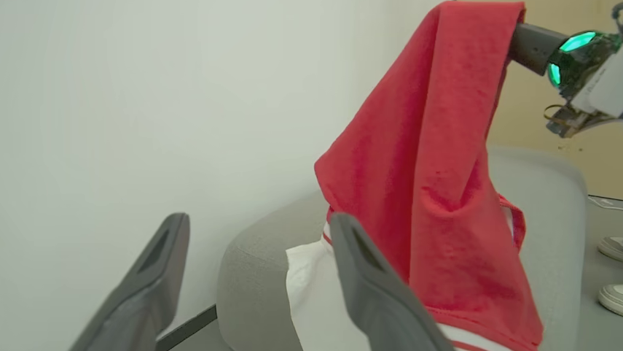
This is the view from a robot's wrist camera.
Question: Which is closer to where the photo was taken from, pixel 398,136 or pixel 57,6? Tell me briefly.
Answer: Measured from the camera, the closer of pixel 398,136 and pixel 57,6 is pixel 398,136.

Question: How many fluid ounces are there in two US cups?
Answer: There are 16 US fluid ounces in two US cups.

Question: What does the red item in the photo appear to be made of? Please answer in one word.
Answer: Fabric

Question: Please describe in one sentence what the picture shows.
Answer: A red and white garment is held up by a robotic gripper at the upper right, in front of a grey upholstered seat beside a pale wall, with the dark fingers of another gripper in the foreground.

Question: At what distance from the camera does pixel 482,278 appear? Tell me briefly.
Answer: Along the camera's viewing axis, pixel 482,278 is 25 cm out.

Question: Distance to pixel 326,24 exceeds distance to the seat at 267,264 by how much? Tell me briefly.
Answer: The difference in camera distance, pixel 326,24 minus the seat at 267,264, is 53 cm.

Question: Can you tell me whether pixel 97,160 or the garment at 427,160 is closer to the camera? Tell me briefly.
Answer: Of pixel 97,160 and the garment at 427,160, nearest the camera position is the garment at 427,160.

